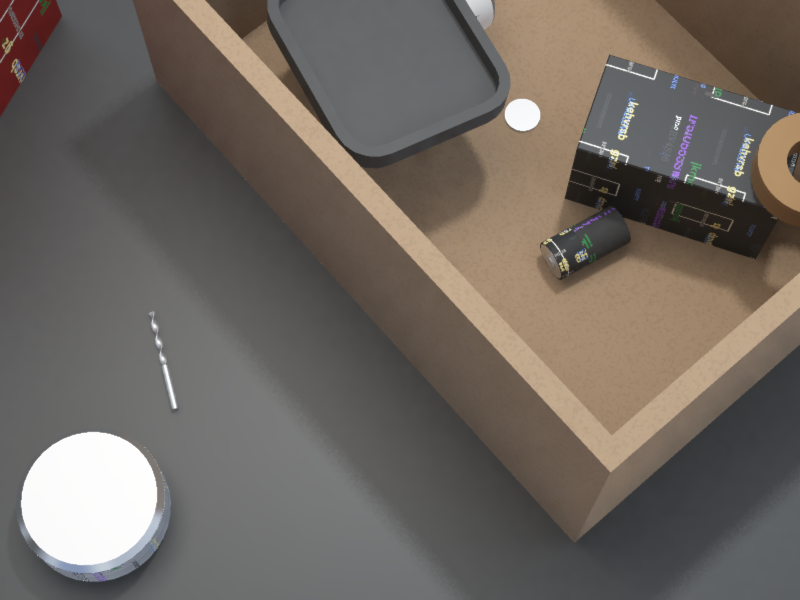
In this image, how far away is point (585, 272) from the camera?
3.269 ft

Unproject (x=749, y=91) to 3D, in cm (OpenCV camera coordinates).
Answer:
(22.7, -13.5, 104.0)

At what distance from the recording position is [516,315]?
3.237ft

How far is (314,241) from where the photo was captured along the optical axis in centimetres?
97.7

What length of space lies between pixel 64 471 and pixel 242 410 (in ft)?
0.372

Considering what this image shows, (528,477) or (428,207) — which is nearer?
(528,477)

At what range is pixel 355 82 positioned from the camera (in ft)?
3.104

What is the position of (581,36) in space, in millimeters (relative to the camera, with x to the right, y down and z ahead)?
(119, -173, 1054)

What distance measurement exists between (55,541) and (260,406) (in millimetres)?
146

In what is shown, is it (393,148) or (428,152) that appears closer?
(393,148)

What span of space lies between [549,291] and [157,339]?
243mm

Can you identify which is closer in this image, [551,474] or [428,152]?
[551,474]

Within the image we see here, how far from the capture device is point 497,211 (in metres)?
1.011

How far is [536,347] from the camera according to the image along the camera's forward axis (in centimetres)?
98.0

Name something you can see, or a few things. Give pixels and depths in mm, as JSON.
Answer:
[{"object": "box", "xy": [675, 156], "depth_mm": 942}]

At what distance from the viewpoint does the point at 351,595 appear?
93.0 cm

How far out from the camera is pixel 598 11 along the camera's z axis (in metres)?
1.060

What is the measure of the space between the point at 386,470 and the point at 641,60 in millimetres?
320
